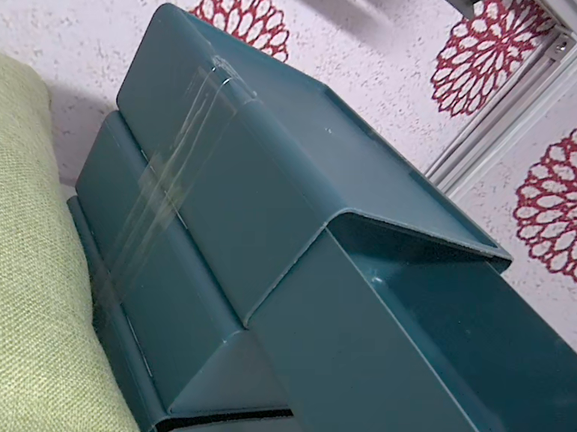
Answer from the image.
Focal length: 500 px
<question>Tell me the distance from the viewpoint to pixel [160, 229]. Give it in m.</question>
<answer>Pixel [160, 229] sits about 0.300 m away.</answer>
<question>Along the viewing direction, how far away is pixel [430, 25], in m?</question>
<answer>I'd estimate 0.742 m.</answer>
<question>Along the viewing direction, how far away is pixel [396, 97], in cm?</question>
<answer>About 78.9 cm from the camera.</answer>
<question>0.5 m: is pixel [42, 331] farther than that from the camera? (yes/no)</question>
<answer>No</answer>
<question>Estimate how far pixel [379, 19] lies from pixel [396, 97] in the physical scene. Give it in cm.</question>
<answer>They're about 12.5 cm apart.</answer>
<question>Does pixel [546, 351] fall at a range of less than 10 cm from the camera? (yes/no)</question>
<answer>No</answer>
